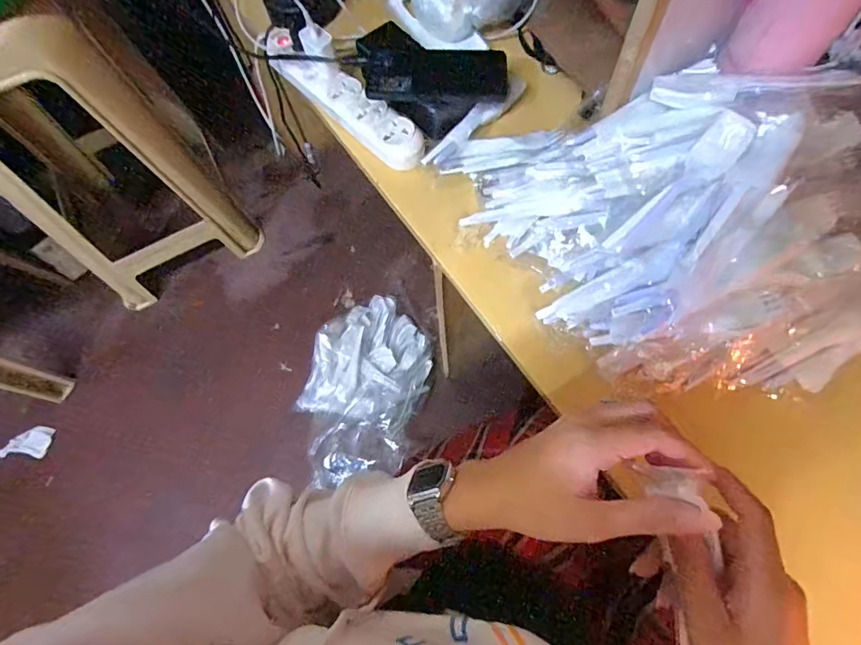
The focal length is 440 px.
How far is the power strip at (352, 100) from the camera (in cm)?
55.6
